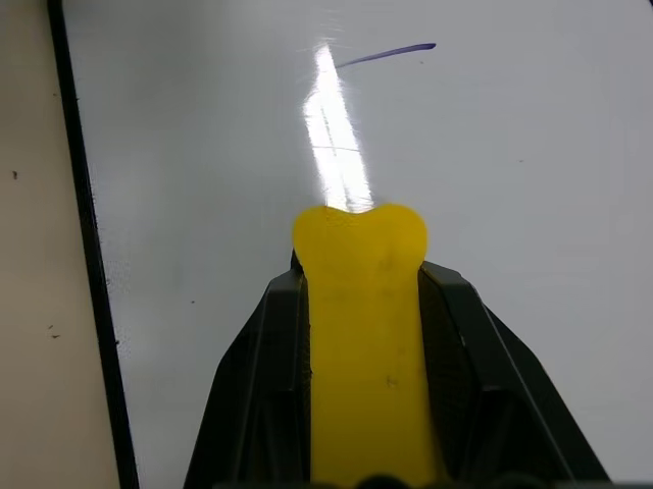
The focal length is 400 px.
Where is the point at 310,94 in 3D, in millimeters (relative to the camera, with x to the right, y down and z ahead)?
(-3, -46, 123)

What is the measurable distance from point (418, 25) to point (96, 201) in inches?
4.44

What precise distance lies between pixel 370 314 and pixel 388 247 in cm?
1.7

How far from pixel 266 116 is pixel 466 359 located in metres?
0.089

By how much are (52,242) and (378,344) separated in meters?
0.091

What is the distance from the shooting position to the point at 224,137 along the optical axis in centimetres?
11.8

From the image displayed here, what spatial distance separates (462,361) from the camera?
0.213 ft

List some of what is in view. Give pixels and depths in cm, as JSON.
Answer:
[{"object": "eraser", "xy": [362, 337], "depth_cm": 8.5}, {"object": "drawing stroke", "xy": [384, 55], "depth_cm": 12.6}]

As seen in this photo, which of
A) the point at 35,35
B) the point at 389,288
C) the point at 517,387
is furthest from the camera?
the point at 35,35

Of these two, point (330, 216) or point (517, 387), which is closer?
point (517, 387)

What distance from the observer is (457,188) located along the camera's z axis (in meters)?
0.116

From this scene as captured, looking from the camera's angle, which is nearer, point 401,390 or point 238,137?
point 401,390

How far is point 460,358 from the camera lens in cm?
6.6

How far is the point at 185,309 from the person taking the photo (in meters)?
0.105

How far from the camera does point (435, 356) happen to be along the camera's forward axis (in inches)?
2.99

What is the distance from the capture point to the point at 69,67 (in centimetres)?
12.2

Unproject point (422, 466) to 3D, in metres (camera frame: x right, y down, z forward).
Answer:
(0.019, 0.042, 0.076)

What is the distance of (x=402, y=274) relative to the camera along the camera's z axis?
0.091 meters
